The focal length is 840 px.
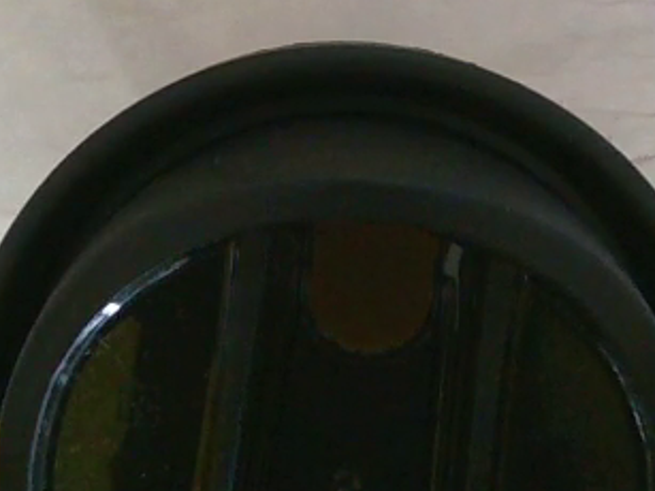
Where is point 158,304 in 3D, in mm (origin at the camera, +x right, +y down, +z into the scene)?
(-16, 5, 78)

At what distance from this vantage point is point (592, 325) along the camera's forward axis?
7.8 cm

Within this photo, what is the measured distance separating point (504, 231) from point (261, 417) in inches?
1.18

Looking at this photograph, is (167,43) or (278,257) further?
(167,43)

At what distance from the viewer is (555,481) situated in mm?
83

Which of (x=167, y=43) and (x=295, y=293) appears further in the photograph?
(x=167, y=43)

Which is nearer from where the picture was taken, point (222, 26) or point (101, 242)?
point (101, 242)

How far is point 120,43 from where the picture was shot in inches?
7.63

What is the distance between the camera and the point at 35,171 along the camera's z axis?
20.0 cm

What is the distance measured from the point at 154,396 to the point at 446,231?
0.032 meters

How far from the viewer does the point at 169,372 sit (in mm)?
81

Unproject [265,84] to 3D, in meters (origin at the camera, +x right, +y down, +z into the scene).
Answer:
(-0.007, -0.017, 0.087)

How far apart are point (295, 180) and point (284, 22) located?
13.1 cm

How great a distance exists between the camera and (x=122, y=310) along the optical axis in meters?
0.077

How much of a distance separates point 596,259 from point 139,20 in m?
0.146

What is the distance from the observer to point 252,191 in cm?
7.2

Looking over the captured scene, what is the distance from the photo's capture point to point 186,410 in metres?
0.082

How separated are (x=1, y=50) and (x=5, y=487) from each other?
138 millimetres

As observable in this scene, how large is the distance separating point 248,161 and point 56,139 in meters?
0.134

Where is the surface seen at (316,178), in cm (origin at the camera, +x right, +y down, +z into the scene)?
(-0.1, -0.6, 7.2)

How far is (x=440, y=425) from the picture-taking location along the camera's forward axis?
0.085m
